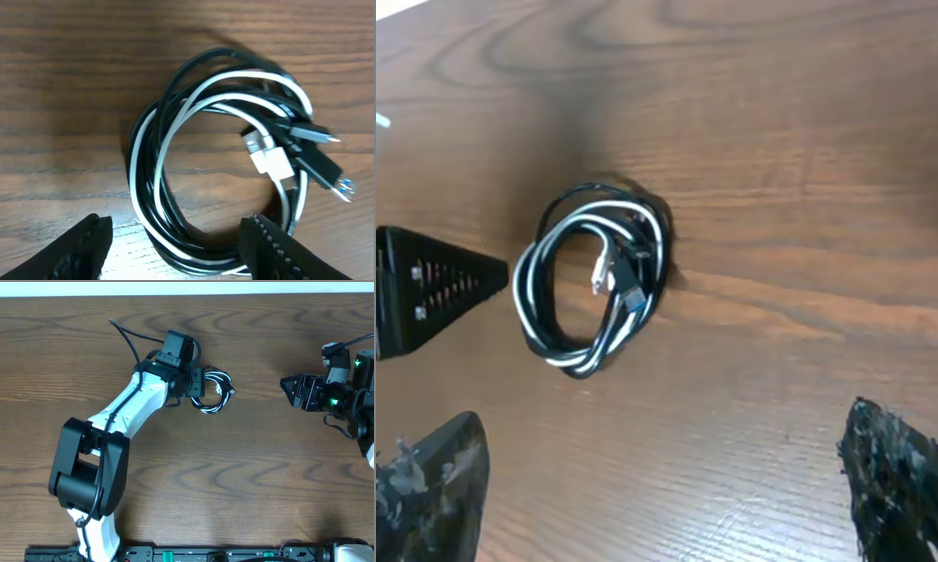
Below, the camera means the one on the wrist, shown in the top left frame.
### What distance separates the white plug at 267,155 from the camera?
approximately 146 mm

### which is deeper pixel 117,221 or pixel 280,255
pixel 117,221

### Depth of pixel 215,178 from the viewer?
approximately 160 mm

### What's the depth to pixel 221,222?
approximately 163 mm

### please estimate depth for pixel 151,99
approximately 146 mm

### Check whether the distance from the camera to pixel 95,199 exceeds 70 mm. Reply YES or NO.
YES

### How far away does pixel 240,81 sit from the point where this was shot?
approximately 159 mm

